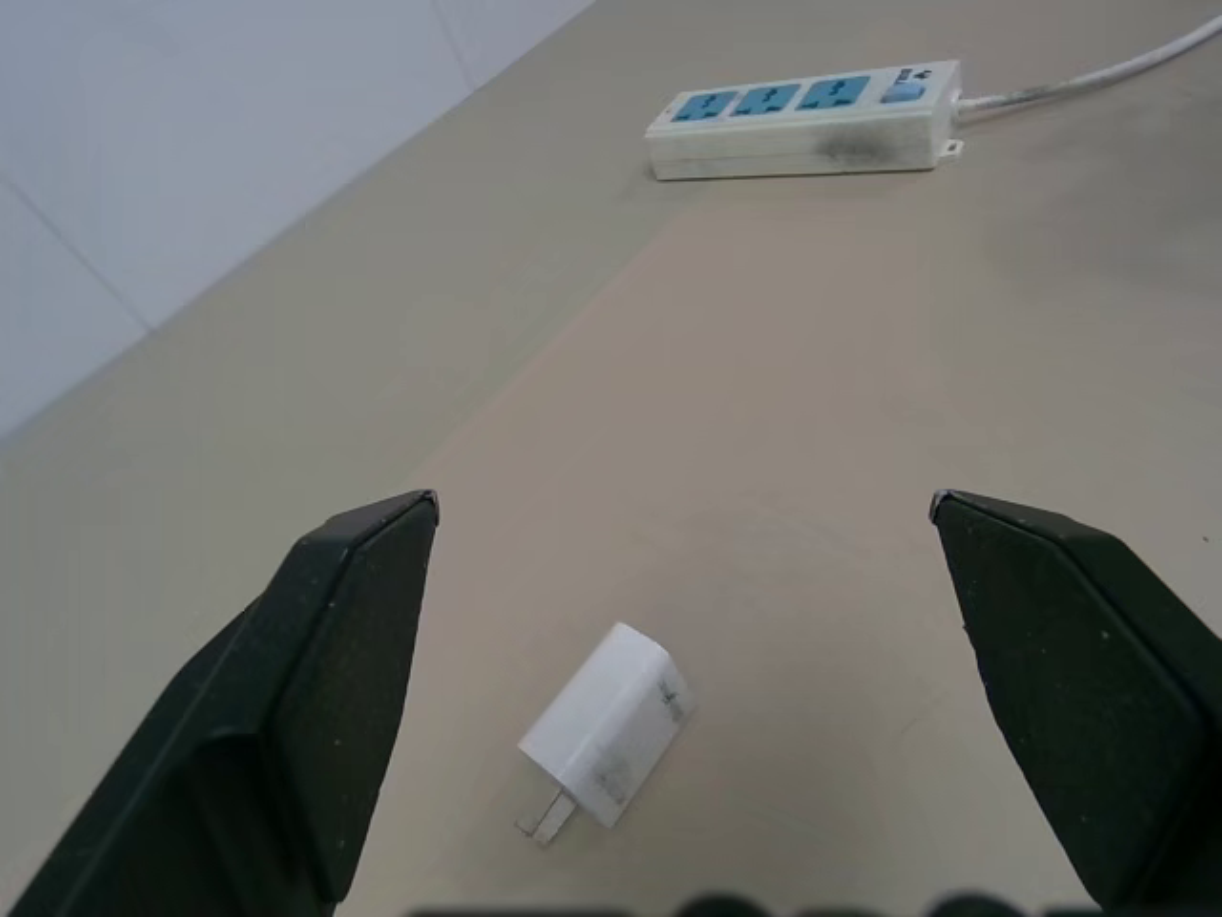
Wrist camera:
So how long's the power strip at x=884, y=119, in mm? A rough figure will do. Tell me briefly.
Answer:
167 mm or so.
